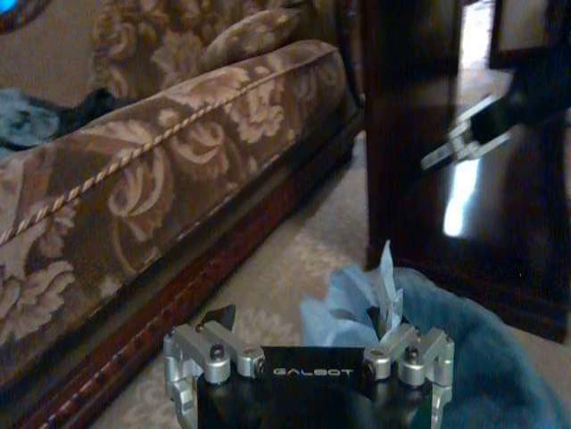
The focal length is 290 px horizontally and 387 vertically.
Camera distance of the bag at x=463, y=349?
Options: 0.148 m | 0.237 m | 0.379 m | 0.093 m
Answer:
0.379 m
I wonder if the point at x=229, y=233 is further away from the camera than the point at x=396, y=146.
Options: No | Yes
Answer:
Yes
the depth at the point at x=516, y=258?
Options: 0.629 m | 0.298 m | 1.328 m
Answer:
0.629 m
Is the point at x=21, y=215 more distant from the camera than 0.2 m?
Options: Yes | No
Answer:
Yes
Need to know if the point at x=15, y=231 is further from the camera than the point at x=512, y=279.
Options: Yes | No
Answer:
No
Estimate the distance between the camera and the point at x=4, y=161.
Options: 0.485 m | 0.289 m | 0.172 m
Answer:
0.485 m
Straight-line distance, the point at x=21, y=215 to the bag at x=463, y=349?
Options: 0.446 m | 0.303 m | 0.963 m | 0.655 m
Answer:
0.655 m
